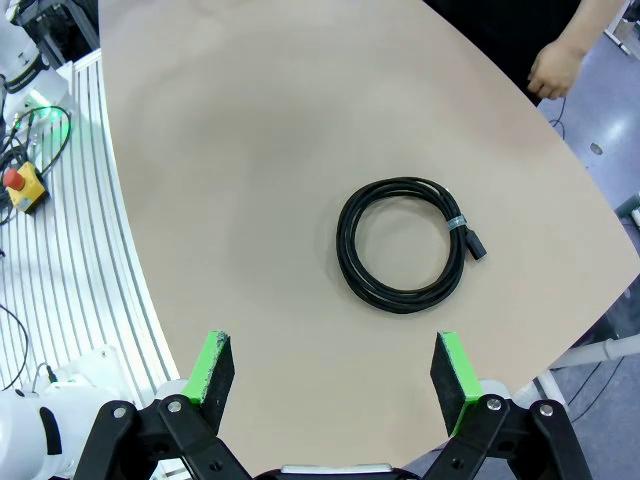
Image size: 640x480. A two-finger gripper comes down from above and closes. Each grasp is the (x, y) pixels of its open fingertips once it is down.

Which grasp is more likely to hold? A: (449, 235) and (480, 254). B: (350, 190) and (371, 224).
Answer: B

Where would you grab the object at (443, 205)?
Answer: [[435, 260], [468, 277]]

